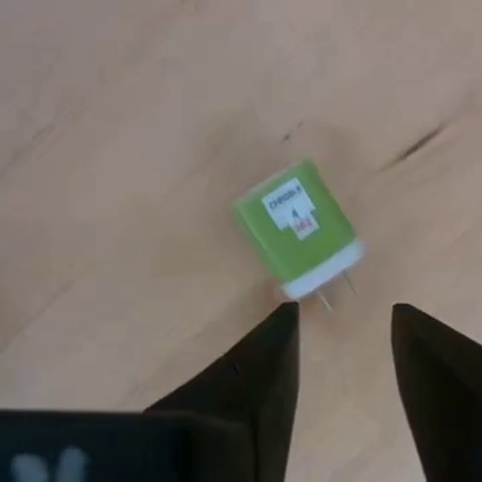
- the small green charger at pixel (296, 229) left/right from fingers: Left by 0.9 centimeters.
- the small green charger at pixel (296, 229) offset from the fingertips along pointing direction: 2.9 centimeters.
